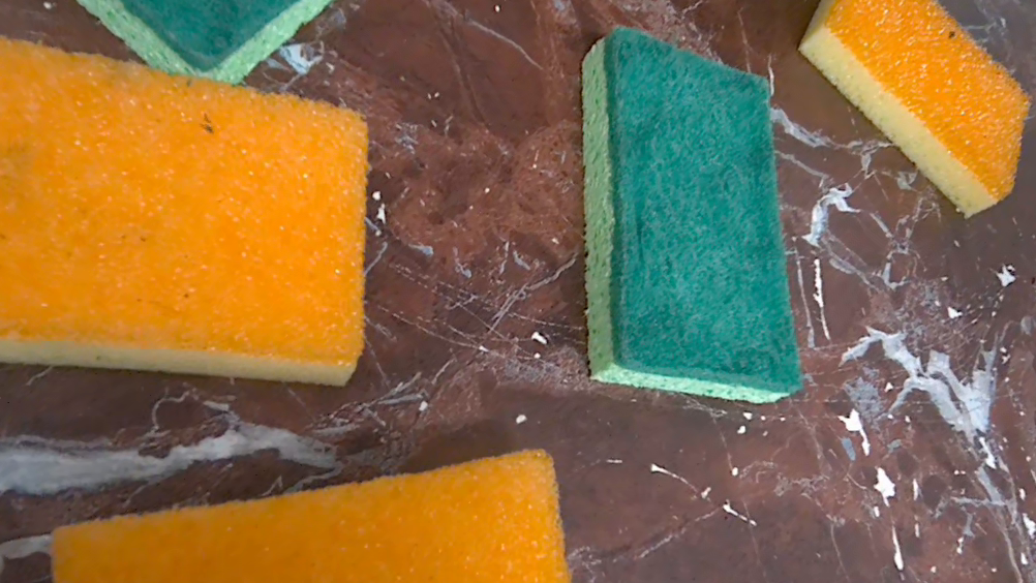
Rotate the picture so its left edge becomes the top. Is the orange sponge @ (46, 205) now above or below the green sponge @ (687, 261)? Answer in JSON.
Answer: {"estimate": "above"}
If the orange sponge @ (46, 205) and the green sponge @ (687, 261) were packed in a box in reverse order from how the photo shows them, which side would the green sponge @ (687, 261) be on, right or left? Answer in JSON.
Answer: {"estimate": "left"}
